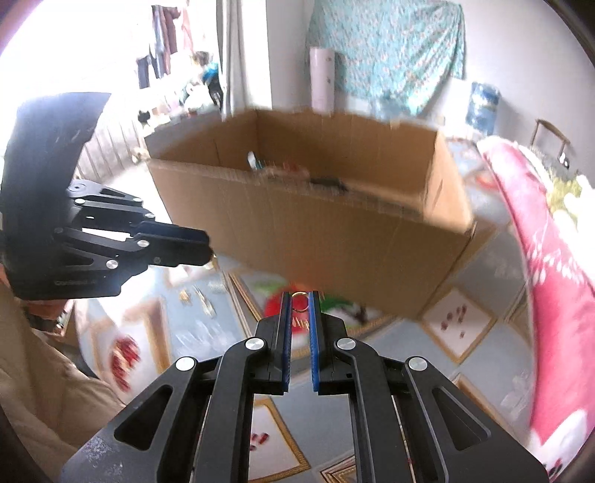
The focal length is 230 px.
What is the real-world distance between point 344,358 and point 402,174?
300 mm

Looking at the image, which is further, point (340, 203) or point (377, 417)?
point (340, 203)

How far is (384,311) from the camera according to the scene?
0.188 metres

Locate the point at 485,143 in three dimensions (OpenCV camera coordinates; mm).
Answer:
(588, -328, 511)

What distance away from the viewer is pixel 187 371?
0.060 metres

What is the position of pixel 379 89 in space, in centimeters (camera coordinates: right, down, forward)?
(62.5, -128.3, 150.8)

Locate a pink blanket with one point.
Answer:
(550,279)

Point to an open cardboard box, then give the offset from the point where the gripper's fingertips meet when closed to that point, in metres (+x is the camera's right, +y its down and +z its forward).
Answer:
(335,230), offset (0.019, -0.045, 0.015)

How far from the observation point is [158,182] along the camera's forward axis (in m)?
0.204

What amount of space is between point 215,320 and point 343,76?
2081 mm

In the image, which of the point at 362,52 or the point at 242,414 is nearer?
the point at 242,414

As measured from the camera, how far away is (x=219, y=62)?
1227 millimetres

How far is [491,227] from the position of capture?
25.1 cm

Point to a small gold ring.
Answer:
[300,302]

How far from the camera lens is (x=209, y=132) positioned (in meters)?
0.268

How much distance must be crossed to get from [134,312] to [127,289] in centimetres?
4.0

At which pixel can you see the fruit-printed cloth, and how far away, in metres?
(399, 342), 0.170 metres

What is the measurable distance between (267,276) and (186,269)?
9.7 centimetres

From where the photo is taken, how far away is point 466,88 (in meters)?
1.108

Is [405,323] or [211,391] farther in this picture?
[405,323]

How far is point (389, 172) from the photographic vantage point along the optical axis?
0.310m
